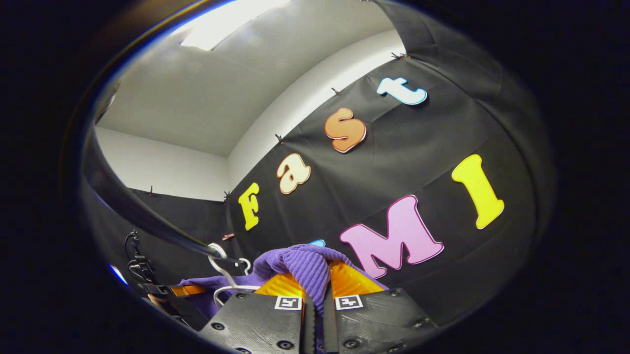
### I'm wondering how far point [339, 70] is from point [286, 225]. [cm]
158.6 centimetres

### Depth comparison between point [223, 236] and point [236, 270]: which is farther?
Point [223, 236]

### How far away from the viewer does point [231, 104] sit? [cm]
152.2 centimetres

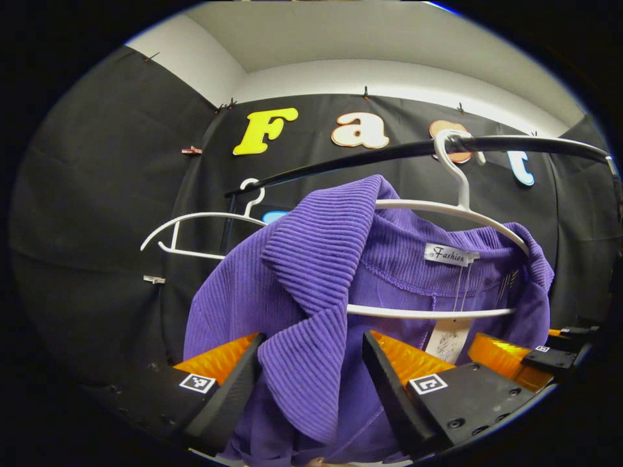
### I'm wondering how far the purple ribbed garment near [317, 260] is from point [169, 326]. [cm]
112.7 centimetres

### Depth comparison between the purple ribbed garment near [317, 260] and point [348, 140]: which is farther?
Point [348, 140]

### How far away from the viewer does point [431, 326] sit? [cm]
14.4 centimetres

